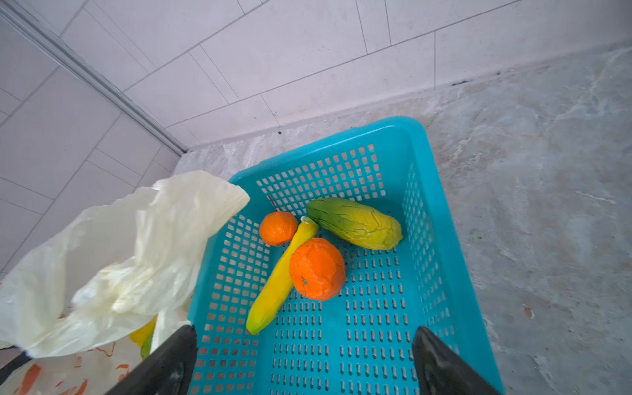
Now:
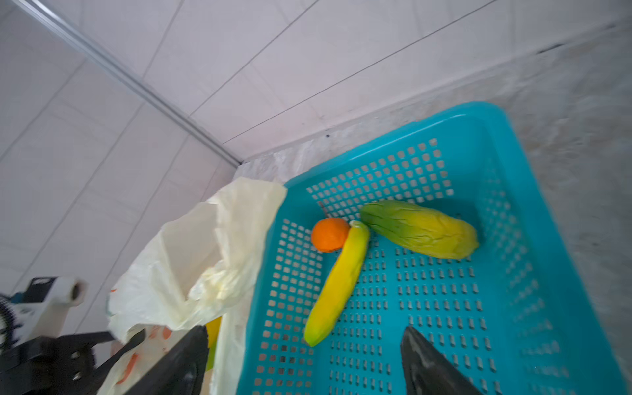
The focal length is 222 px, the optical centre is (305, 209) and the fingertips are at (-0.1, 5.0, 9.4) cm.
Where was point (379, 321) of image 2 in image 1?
[320, 308]
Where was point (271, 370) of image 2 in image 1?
[212, 364]
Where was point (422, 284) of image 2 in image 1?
[358, 273]
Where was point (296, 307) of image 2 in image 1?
[241, 299]
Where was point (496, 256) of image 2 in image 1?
[414, 246]
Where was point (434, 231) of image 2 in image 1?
[369, 225]
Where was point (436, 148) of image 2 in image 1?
[373, 153]
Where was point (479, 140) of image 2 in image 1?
[405, 149]
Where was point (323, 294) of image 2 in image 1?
[268, 286]
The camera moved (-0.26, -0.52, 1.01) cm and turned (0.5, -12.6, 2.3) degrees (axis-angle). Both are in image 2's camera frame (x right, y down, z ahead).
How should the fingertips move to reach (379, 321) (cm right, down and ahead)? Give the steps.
Same point in image 1: (320, 308)
Lens distortion: small
Corrected for the turn = (320, 308) rotated by (-0.5, 12.6, -2.3) degrees = (375, 313)
Parallax in y = 313 − 321 = -8 px, too small to triangulate
Depth ≈ 26.6 cm
Right of the camera ≈ 8.9 cm
Down from the camera ≈ 12.6 cm
Offset = (right, down, depth) − fingertips = (8.9, 12.6, 26.6) − (-0.1, 5.0, 9.4) = (9.0, 7.6, 17.2) cm
Between the fingers? no
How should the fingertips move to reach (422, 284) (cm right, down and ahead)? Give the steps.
Same point in image 1: (358, 273)
Lens distortion: small
Corrected for the turn = (358, 273) rotated by (-0.5, 12.6, -2.3) degrees = (417, 277)
Parallax in y = 277 − 284 = -7 px, too small to triangulate
Depth ≈ 25.1 cm
Right of the camera ≈ 13.3 cm
Down from the camera ≈ 8.0 cm
Offset = (right, down, depth) − fingertips = (13.3, 8.0, 25.1) − (-0.1, 5.0, 9.4) = (13.4, 3.0, 15.7) cm
Between the fingers? no
